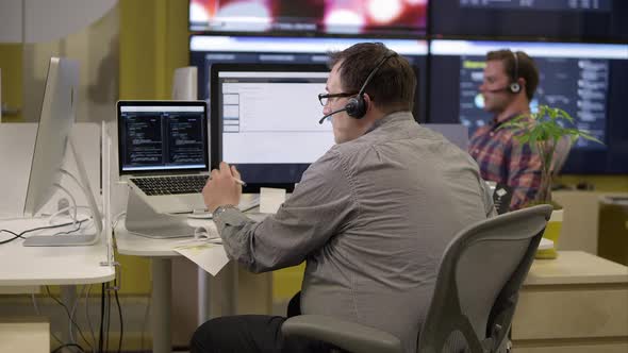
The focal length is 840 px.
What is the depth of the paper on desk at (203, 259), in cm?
216.2
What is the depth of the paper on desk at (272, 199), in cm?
268.8
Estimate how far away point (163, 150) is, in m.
2.48
